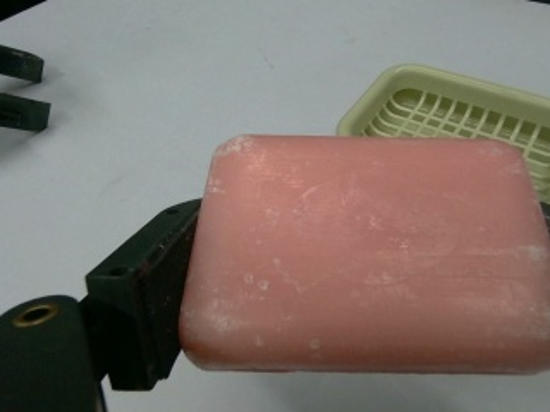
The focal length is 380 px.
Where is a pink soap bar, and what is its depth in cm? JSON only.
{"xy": [375, 265], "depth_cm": 7.1}
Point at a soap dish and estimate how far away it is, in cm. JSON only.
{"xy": [423, 102], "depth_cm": 23.5}
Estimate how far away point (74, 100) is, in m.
0.31
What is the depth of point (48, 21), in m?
0.40
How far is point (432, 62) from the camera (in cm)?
28.5
